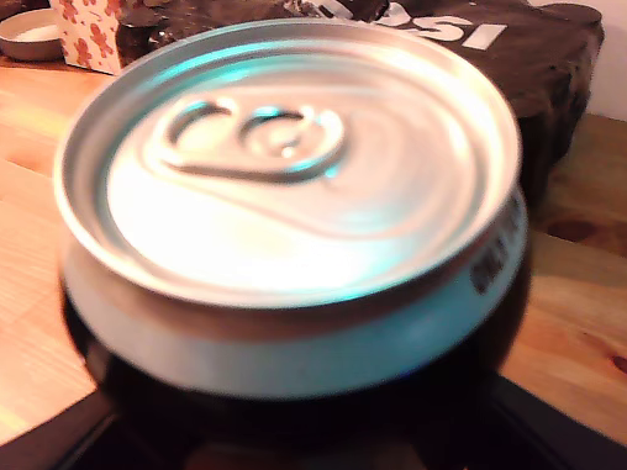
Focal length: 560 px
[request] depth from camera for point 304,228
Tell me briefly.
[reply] In camera coordinates, point 304,228 has a depth of 75 millimetres.
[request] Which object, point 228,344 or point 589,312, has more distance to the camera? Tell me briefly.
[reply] Between point 228,344 and point 589,312, the one lying at greater depth is point 589,312.
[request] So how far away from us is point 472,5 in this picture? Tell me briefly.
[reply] From the lens, point 472,5 is about 527 millimetres away.
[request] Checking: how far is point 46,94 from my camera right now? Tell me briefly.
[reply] Seen from the camera, point 46,94 lies at a depth of 652 millimetres.
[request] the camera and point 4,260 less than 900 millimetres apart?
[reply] Yes
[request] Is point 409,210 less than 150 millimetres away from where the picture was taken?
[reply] Yes
